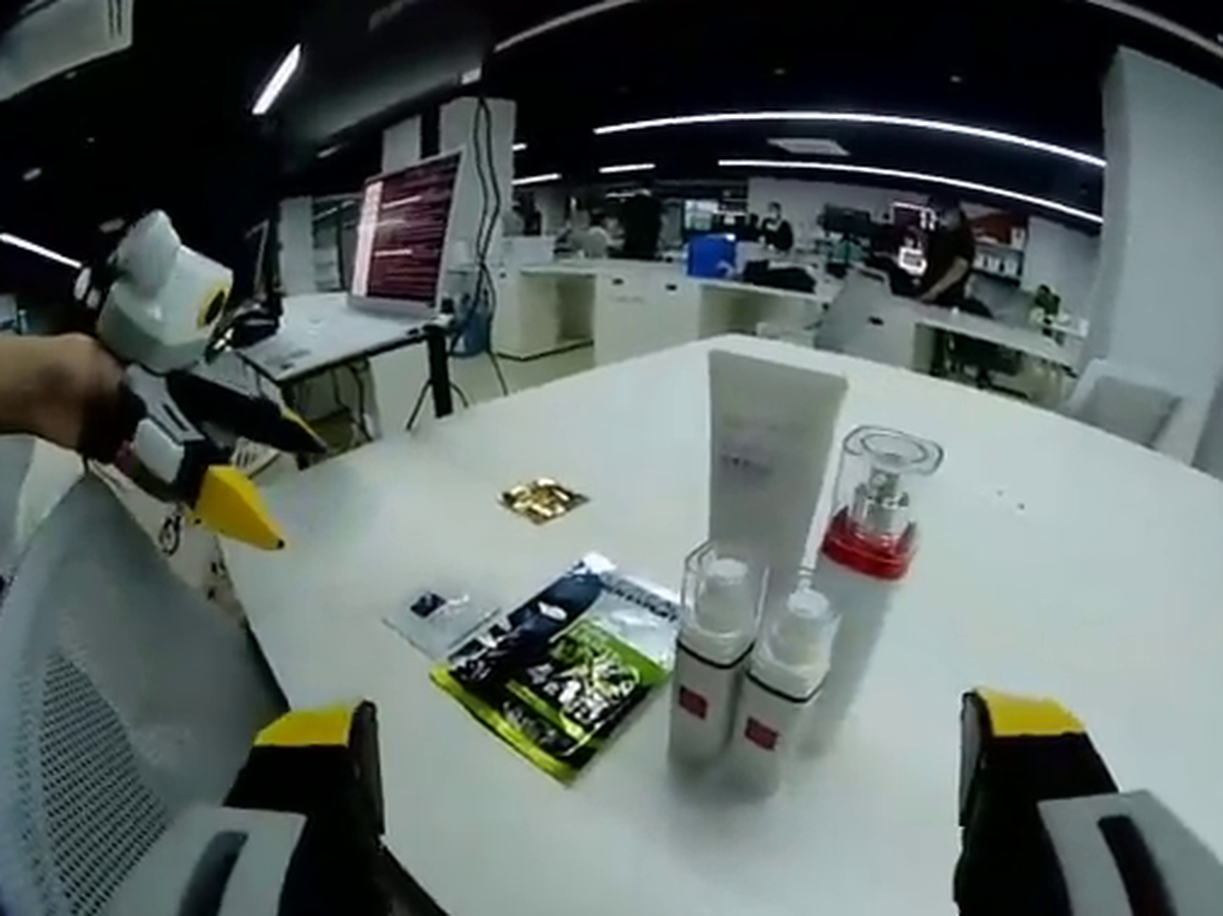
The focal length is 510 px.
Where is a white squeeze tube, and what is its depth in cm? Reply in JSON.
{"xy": [776, 410], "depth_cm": 20.6}
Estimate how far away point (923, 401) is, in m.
0.84
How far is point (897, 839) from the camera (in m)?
0.18
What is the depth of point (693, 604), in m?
0.20
